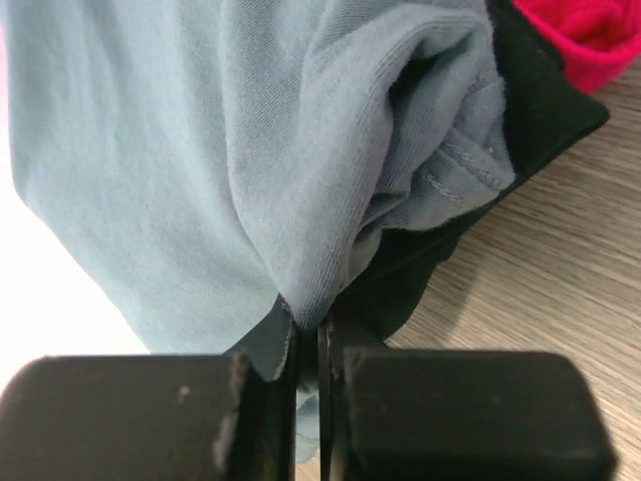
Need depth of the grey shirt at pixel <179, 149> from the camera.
16.4cm.

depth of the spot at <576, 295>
13.2cm.

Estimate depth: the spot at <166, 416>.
3.1cm.

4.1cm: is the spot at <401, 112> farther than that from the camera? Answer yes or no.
Yes.

